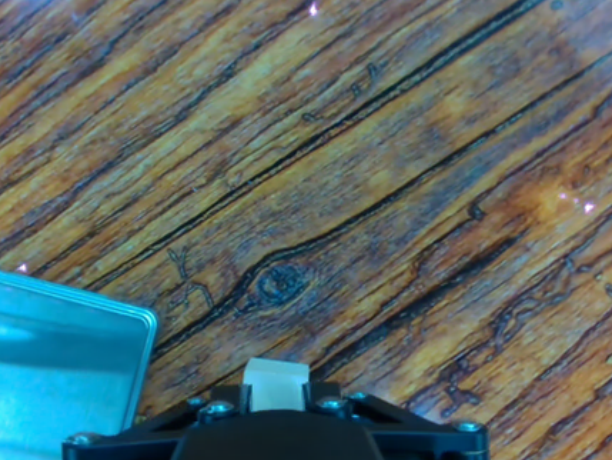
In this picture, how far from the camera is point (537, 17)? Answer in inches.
12.5 in
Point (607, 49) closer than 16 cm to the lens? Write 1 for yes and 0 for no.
0
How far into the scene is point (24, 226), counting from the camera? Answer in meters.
0.317 m
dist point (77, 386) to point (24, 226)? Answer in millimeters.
84 mm
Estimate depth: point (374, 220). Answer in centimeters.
31.5 cm
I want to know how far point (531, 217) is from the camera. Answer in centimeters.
31.4 cm
